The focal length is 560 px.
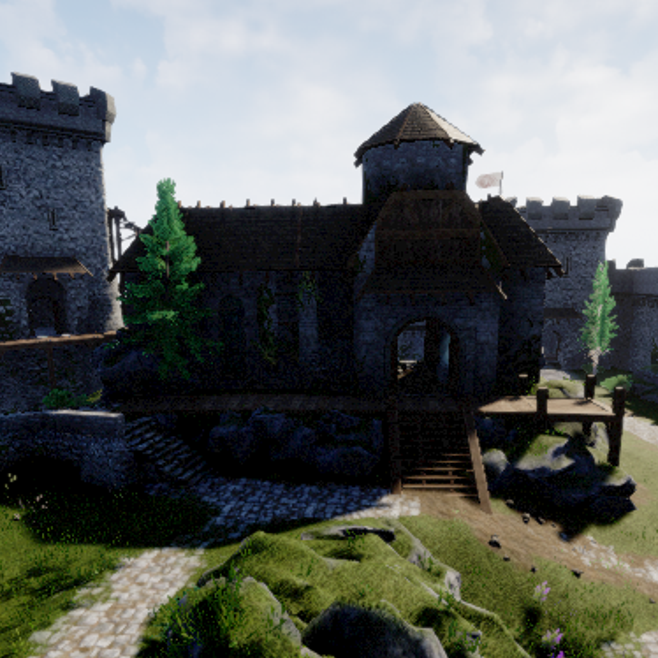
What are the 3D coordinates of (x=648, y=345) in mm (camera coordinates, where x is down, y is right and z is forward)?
(1953, 32164, 57505)

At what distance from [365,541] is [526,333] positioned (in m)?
16.7

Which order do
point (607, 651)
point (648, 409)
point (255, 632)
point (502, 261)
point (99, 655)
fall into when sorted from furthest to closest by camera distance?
point (648, 409) → point (502, 261) → point (607, 651) → point (99, 655) → point (255, 632)

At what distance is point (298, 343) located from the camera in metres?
28.8

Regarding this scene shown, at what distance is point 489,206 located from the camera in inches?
1143

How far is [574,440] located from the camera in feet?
75.5

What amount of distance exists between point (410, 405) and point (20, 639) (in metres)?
17.0

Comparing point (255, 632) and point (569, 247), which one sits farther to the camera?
point (569, 247)

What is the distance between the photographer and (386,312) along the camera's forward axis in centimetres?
2545

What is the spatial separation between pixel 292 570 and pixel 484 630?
176 inches

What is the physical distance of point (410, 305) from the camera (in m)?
25.3

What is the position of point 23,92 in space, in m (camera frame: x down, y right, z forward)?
(-15.24, -19.98, 38.35)

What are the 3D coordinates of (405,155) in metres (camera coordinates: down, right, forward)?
(-8.12, 3.64, 28.07)

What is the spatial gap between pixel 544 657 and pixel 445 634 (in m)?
4.39

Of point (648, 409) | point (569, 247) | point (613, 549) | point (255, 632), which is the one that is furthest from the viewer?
point (569, 247)

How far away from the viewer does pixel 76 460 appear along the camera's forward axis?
66.1ft

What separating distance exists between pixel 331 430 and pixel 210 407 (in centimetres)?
559

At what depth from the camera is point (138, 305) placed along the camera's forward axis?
26.3 m

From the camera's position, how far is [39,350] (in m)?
39.9

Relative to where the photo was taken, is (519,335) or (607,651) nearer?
(607,651)

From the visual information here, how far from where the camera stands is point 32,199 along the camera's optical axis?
39.8m

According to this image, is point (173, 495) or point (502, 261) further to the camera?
point (502, 261)

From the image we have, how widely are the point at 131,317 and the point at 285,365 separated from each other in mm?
8066
